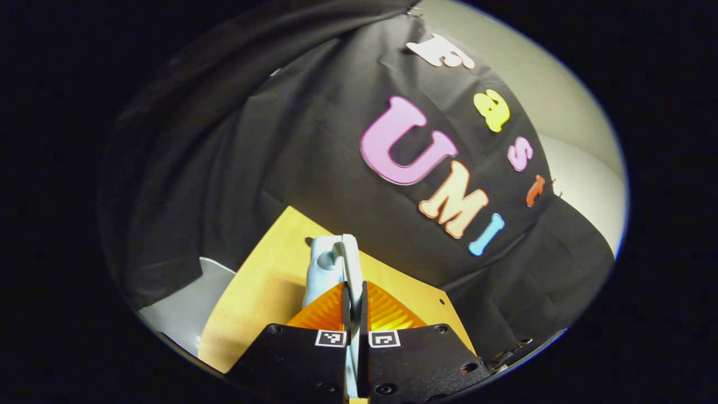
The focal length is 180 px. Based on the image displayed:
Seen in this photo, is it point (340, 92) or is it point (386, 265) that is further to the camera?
point (386, 265)

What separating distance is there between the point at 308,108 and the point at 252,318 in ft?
2.293

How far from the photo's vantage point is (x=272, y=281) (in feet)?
1.173

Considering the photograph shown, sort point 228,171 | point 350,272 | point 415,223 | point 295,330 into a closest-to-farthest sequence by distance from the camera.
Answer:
1. point 295,330
2. point 350,272
3. point 228,171
4. point 415,223

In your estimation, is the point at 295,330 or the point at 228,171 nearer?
the point at 295,330

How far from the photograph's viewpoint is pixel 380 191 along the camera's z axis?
0.683m

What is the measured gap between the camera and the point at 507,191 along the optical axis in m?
0.715

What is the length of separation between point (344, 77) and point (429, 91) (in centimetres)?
32.7

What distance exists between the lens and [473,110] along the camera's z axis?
552 millimetres

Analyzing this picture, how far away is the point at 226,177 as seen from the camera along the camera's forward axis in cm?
57.9

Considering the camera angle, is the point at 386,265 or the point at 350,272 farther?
the point at 386,265

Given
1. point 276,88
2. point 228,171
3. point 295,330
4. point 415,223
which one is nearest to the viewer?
point 295,330

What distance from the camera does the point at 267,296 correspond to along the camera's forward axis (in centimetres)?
31.0

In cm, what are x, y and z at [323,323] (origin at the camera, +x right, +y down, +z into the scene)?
(-1.9, 7.2, 7.6)

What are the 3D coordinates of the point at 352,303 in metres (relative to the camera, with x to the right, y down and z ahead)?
(-0.004, 0.076, 0.108)

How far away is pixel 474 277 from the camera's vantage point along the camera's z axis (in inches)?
37.14

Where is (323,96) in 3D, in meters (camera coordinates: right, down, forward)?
(-0.120, -0.432, 0.511)

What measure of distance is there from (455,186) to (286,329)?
0.793m

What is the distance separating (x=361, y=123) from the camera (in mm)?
570

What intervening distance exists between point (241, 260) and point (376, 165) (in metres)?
0.881

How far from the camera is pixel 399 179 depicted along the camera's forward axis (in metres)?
0.663

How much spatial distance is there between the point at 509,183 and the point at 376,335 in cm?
104.3

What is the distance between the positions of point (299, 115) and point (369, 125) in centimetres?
25.3
